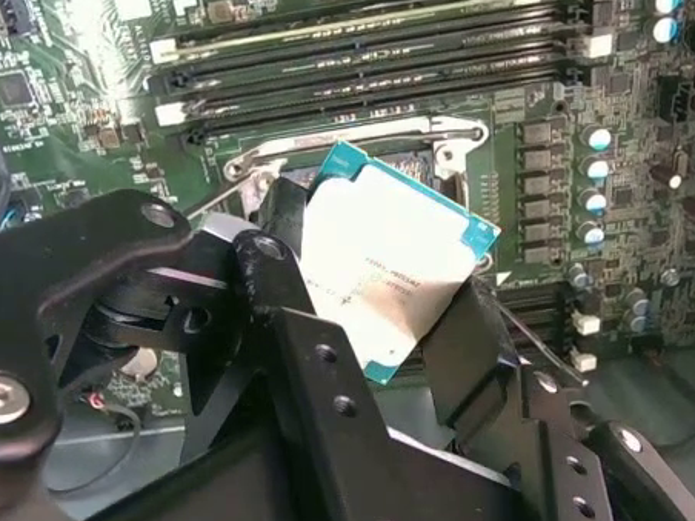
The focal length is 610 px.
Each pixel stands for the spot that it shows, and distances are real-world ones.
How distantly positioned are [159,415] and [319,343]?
0.789ft

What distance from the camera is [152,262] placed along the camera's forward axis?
0.319ft

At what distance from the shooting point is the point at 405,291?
0.148m

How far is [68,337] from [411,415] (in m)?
0.214

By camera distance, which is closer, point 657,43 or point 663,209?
point 657,43

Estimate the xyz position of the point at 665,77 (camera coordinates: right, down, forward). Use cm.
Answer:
(11.8, -6.8, 23.0)

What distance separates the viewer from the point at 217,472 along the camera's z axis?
2.69 inches

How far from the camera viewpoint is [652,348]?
0.288 m

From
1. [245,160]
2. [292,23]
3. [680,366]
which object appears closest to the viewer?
[292,23]

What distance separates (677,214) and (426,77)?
123 millimetres

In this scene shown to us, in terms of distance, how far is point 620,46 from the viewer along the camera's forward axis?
226mm

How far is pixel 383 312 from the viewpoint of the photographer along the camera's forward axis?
15.0 centimetres

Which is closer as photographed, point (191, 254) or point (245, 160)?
point (191, 254)

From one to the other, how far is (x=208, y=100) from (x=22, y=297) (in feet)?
0.545

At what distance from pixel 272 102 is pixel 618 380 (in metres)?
0.198

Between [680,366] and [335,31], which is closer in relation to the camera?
[335,31]

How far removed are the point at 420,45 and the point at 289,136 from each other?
5.8 centimetres

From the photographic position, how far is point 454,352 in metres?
0.140

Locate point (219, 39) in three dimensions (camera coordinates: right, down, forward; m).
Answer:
(-0.045, -0.078, 0.216)

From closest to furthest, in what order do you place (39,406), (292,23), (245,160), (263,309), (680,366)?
(39,406)
(263,309)
(292,23)
(245,160)
(680,366)

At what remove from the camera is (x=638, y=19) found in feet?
0.727

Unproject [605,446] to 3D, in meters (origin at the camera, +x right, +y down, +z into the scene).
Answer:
(0.047, 0.034, 0.109)

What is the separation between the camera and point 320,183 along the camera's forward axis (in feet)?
0.445
